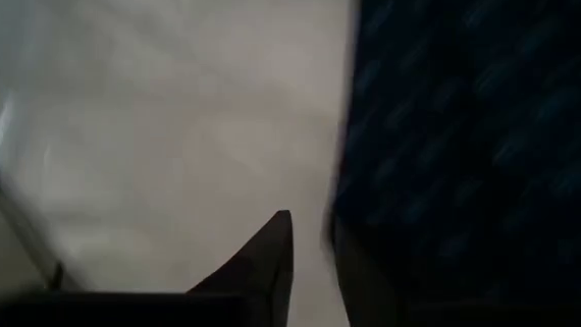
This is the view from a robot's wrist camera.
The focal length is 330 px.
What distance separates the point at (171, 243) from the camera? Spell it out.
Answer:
one hundred eighty-three millimetres
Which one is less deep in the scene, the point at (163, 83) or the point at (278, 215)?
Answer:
the point at (278, 215)
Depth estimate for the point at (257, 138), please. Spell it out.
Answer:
one hundred forty-five millimetres
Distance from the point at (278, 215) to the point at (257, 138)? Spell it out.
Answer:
fifty-six millimetres
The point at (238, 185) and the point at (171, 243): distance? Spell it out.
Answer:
sixty-two millimetres
